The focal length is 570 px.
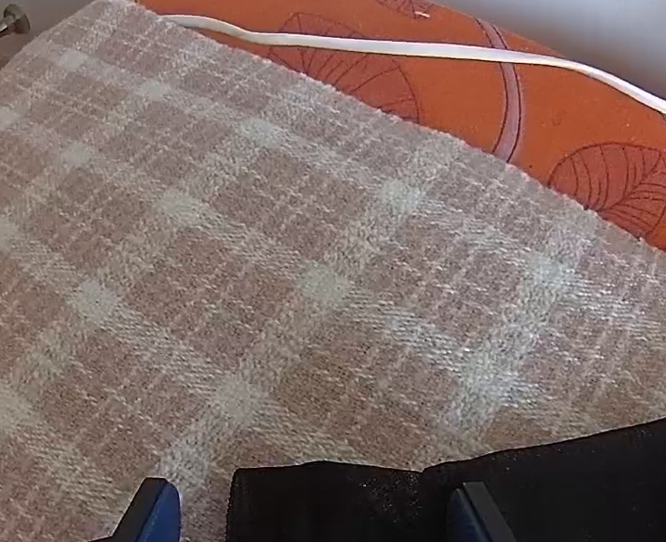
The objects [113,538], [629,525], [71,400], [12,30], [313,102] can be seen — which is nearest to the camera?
[113,538]

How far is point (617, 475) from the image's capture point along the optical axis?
114mm

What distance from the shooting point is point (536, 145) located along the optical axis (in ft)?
0.590

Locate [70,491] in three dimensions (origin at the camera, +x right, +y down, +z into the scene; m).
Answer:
(-0.061, 0.050, 0.115)

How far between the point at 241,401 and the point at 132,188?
7.7 centimetres

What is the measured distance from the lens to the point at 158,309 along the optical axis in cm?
14.2

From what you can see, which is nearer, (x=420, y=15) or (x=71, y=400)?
(x=71, y=400)

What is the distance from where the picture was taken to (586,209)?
6.49 inches

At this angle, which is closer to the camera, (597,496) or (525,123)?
(597,496)

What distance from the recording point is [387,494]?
11.3 centimetres

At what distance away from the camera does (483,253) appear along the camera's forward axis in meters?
0.153

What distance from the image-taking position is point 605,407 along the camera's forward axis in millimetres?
129

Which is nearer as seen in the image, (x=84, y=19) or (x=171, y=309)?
(x=171, y=309)

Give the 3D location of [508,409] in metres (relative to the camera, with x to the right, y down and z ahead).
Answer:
(0.042, 0.032, 0.129)

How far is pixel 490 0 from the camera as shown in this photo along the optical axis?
0.297 meters

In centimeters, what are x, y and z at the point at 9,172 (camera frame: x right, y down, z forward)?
(-10.9, -3.6, 17.1)

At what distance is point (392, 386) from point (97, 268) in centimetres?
8.6

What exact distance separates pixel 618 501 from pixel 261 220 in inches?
4.61

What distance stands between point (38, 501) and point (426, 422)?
94 mm

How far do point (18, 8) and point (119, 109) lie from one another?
54.7 cm

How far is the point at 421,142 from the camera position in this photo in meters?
0.177

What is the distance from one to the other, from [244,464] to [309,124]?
0.355 ft

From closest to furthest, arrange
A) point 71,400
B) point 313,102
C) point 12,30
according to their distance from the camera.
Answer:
point 71,400
point 313,102
point 12,30
